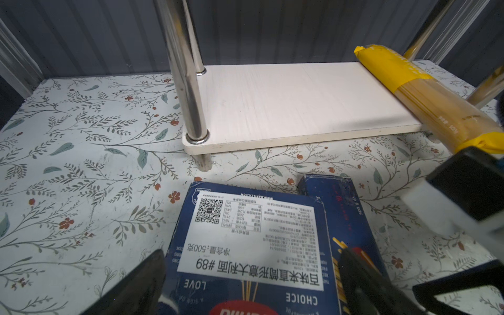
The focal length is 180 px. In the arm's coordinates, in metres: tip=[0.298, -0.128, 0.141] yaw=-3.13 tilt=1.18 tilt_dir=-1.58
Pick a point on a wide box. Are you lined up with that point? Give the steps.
Wide box: pixel (253, 237)
Spot straight below the gripper: (247, 278)
Error right in the image ≈ 0.006 m
Error up in the image ≈ 0.028 m
Image right, in the arm's axes = (cos(yaw), sin(yaw)) = (cos(-3.13), sin(-3.13)) = (-1.000, -0.012)
Image up, in the arm's axes = (-sin(yaw), cos(yaw)) = (0.012, -1.000)
Move = error right × image right + error up × image up = 0.006 × (-1.000, -0.012) + 0.028 × (0.012, -1.000) = (-0.006, -0.028) m
Target = tip + move = (0.298, -0.128) + (-0.006, -0.028) = (0.292, -0.156) m
Length of the move = √((-0.006)² + (-0.028)²) = 0.029 m
Lined up (within 0.02 m)? 0.029 ≥ 0.02, so no
